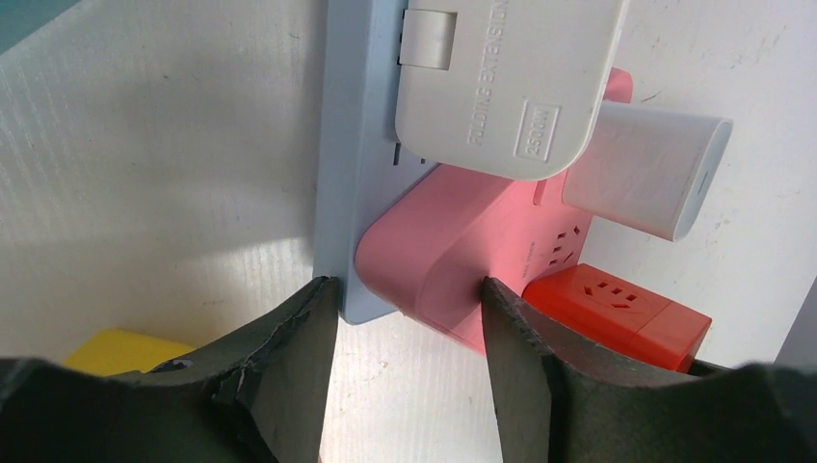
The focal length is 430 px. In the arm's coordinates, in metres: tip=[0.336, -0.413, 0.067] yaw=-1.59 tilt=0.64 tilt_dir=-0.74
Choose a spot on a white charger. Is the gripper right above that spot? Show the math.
White charger: at (506, 60)
Where the gripper would land: (406, 286)
Offset right in the image ≈ 0.021 m
Offset up in the image ≈ 0.074 m
Image right, in the arm's axes = (cos(yaw), sin(yaw)) = (cos(-1.59), sin(-1.59)) = (-0.019, -1.000)
Image up, in the arm's axes = (-sin(yaw), cos(yaw)) = (1.000, -0.019)
Move = offset right * image right + offset up * image up = 0.021 * (-0.019, -1.000) + 0.074 * (1.000, -0.019) = (0.074, -0.022) m
Target = tip + move = (0.336, -0.413) + (0.074, -0.022) = (0.410, -0.435) m
Distance to move = sqrt(0.074^2 + (-0.022)^2) = 0.077 m
Lined up (within 0.02 m)? 0.077 >= 0.02, so no
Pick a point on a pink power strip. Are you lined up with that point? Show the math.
Pink power strip: at (475, 226)
Where the gripper would land: (406, 286)
Offset right in the image ≈ 0.021 m
Offset up in the image ≈ 0.023 m
Image right, in the arm's axes = (cos(yaw), sin(yaw)) = (cos(-1.59), sin(-1.59)) = (-0.019, -1.000)
Image up, in the arm's axes = (-sin(yaw), cos(yaw)) = (1.000, -0.019)
Move = offset right * image right + offset up * image up = 0.021 * (-0.019, -1.000) + 0.023 * (1.000, -0.019) = (0.023, -0.021) m
Target = tip + move = (0.336, -0.413) + (0.023, -0.021) = (0.359, -0.434) m
Distance to move = sqrt(0.023^2 + (-0.021)^2) = 0.031 m
Lined up (within 0.02 m)? 0.031 >= 0.02, so no
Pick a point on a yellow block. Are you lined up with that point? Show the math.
Yellow block: at (120, 351)
Where the gripper would land: (406, 286)
Offset right in the image ≈ -0.096 m
Offset up in the image ≈ -0.025 m
Image right, in the arm's axes = (cos(yaw), sin(yaw)) = (cos(-1.59), sin(-1.59)) = (-0.019, -1.000)
Image up, in the arm's axes = (-sin(yaw), cos(yaw)) = (1.000, -0.019)
Move = offset right * image right + offset up * image up = -0.096 * (-0.019, -1.000) + (-0.025) * (1.000, -0.019) = (-0.023, 0.096) m
Target = tip + move = (0.336, -0.413) + (-0.023, 0.096) = (0.313, -0.317) m
Distance to move = sqrt((-0.023)^2 + 0.096^2) = 0.099 m
Lined up (within 0.02 m)? 0.099 >= 0.02, so no
